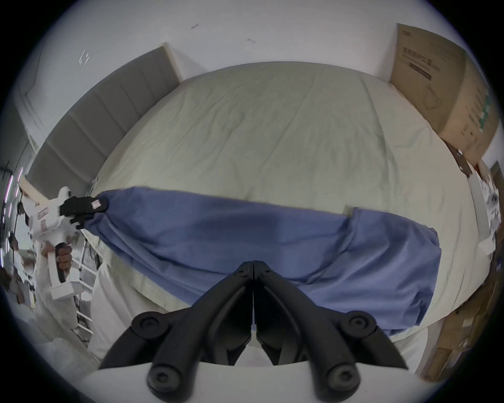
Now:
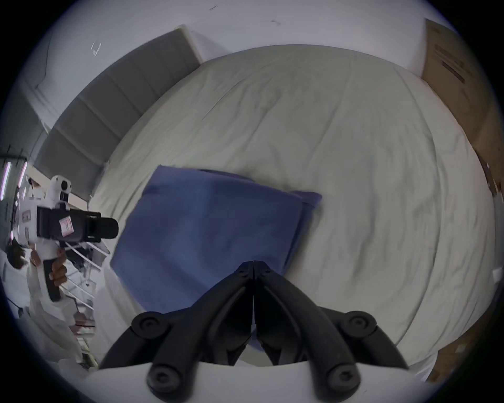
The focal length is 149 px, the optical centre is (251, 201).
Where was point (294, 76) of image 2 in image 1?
[259, 96]
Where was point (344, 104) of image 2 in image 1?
[297, 120]
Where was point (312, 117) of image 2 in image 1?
[267, 134]
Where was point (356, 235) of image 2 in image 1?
[297, 225]
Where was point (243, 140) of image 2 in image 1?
[211, 159]
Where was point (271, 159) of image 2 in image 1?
[232, 172]
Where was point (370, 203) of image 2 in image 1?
[311, 200]
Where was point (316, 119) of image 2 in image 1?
[270, 136]
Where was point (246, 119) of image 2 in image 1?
[215, 140]
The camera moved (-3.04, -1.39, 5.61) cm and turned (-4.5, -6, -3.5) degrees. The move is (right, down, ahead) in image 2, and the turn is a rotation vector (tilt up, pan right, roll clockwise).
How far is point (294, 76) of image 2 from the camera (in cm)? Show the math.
In image 1: (259, 96)
Lens distortion: too large to triangulate
Depth by eye ~ 28.3 cm
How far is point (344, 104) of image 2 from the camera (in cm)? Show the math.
In image 1: (297, 120)
Lens distortion: too large to triangulate
Depth by eye ~ 20.5 cm
